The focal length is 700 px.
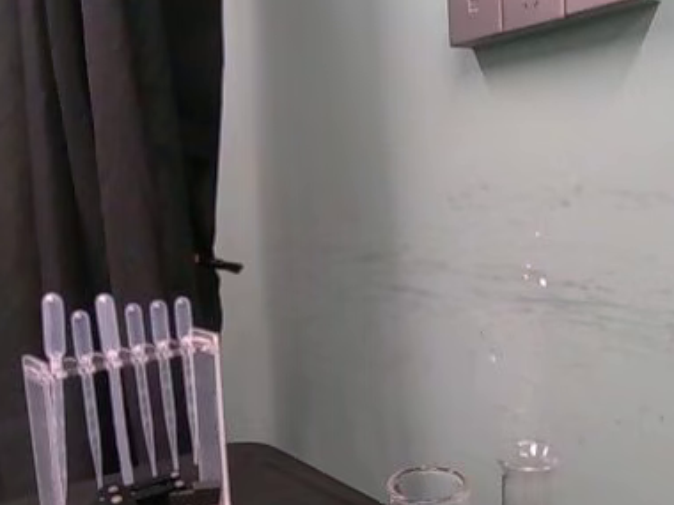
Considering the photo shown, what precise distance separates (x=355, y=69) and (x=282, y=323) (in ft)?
1.748

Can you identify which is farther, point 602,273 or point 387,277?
point 387,277

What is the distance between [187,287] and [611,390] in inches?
24.50

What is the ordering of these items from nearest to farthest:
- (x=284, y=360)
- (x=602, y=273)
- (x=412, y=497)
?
(x=412, y=497), (x=602, y=273), (x=284, y=360)

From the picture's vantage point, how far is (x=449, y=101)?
0.986 meters

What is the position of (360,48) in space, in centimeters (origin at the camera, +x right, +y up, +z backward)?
(4.0, 32.2, -114.2)

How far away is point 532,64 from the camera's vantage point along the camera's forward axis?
86.0cm

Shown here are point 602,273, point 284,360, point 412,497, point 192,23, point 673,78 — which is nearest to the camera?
point 412,497

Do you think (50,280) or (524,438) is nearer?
(524,438)

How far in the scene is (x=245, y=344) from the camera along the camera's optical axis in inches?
61.71

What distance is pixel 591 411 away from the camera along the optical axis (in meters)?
0.819

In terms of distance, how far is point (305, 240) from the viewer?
1.325m

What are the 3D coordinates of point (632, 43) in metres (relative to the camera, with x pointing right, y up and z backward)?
(0.318, 0.225, -0.750)

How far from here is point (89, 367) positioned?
1.984 ft

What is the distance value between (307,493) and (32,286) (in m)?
0.653

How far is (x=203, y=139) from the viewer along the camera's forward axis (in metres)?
1.321

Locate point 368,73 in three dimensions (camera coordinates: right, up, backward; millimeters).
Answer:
(51, 281, -1130)

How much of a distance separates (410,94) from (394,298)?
1.032ft

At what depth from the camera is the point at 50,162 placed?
109.4 cm

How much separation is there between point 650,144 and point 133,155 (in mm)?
669

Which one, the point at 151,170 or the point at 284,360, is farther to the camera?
the point at 284,360

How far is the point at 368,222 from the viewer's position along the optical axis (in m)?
1.162

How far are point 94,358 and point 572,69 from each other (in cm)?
60.5
